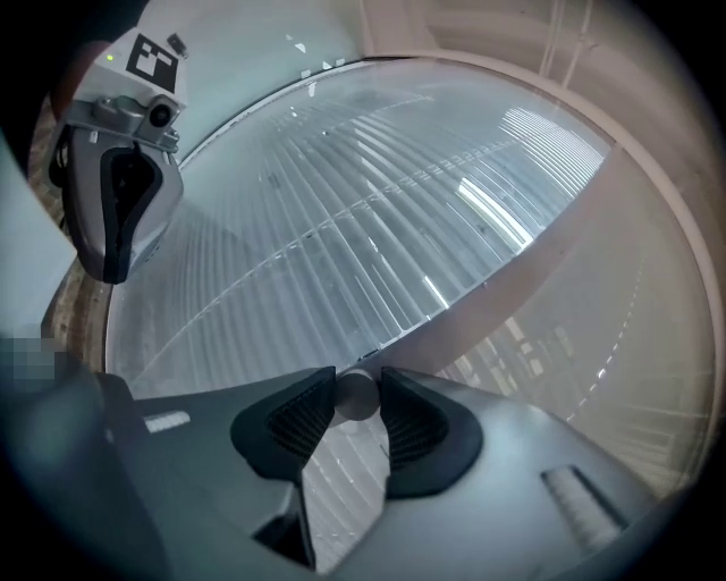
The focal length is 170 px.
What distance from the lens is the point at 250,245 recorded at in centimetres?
21.7

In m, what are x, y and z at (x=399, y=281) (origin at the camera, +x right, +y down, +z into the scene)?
(0.036, -0.003, 0.156)

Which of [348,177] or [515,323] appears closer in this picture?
[515,323]

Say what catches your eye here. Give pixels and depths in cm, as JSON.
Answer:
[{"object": "slim grey round rod", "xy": [360, 394], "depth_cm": 10.7}]

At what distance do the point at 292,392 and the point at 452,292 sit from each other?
0.455 feet

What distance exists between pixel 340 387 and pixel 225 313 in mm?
183

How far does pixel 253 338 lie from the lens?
0.553ft

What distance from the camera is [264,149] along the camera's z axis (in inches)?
12.84

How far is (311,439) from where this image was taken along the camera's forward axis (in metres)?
0.074

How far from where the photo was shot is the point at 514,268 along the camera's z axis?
106 millimetres

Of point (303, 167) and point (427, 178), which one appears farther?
point (303, 167)

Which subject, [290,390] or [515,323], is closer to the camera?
[290,390]

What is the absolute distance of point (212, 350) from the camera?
0.570ft

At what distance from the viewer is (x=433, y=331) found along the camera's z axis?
0.104 meters

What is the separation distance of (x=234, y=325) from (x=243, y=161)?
42.3 cm

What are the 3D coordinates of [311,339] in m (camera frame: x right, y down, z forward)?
(-0.046, 0.052, 0.155)

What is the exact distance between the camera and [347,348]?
14.4 cm

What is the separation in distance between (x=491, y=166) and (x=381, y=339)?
277 millimetres
